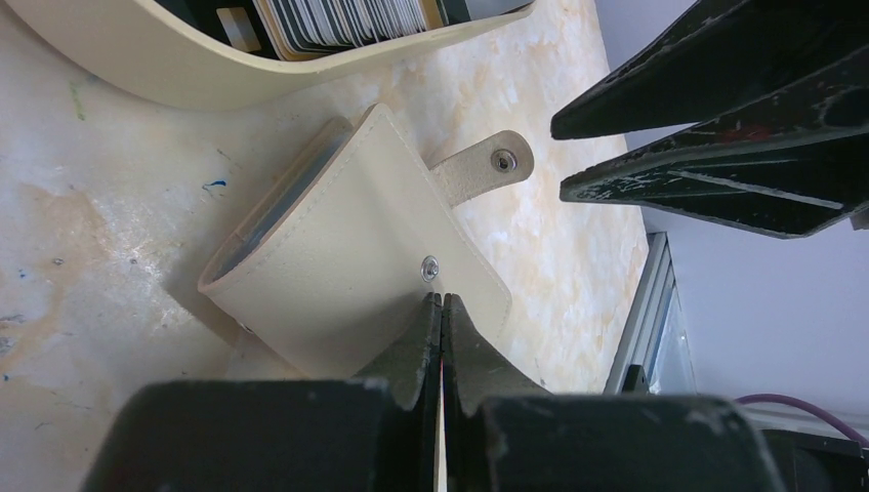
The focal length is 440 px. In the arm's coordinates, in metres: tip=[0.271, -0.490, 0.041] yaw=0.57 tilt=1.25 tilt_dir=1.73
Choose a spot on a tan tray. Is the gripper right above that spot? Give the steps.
Tan tray: pixel (125, 38)
Spot straight below the gripper: (384, 306)
Offset right in the picture ≈ -0.098 m
Offset up in the picture ≈ 0.042 m
Picture right, in the arm's axes = (cos(yaw), sin(yaw)) = (cos(0.57), sin(0.57)) = (0.842, 0.540)
Picture up, in the arm's axes = (-sin(yaw), cos(yaw)) = (-0.540, 0.842)
Move = offset right × picture right + offset up × picture up = -0.098 × (0.842, 0.540) + 0.042 × (-0.540, 0.842) = (-0.105, -0.018) m
Target = tip + move = (0.271, -0.490) + (-0.105, -0.018) = (0.166, -0.508) m
Distance to move = √((-0.105)² + (-0.018)²) = 0.107 m
Lined up (within 0.02 m)? 0.107 ≥ 0.02, so no
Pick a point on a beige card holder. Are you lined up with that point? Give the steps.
Beige card holder: pixel (318, 276)
Spot straight below the gripper: (384, 306)
Offset right in the picture ≈ -0.046 m
Offset up in the picture ≈ 0.006 m
Picture right, in the arm's axes = (cos(yaw), sin(yaw)) = (cos(0.57), sin(0.57)) = (0.842, 0.540)
Picture up, in the arm's axes = (-sin(yaw), cos(yaw)) = (-0.540, 0.842)
Move = offset right × picture right + offset up × picture up = -0.046 × (0.842, 0.540) + 0.006 × (-0.540, 0.842) = (-0.042, -0.020) m
Target = tip + move = (0.271, -0.490) + (-0.042, -0.020) = (0.229, -0.510) m
Distance to move = √((-0.042)² + (-0.020)²) = 0.047 m
Lined up (within 0.02 m)? 0.047 ≥ 0.02, so no
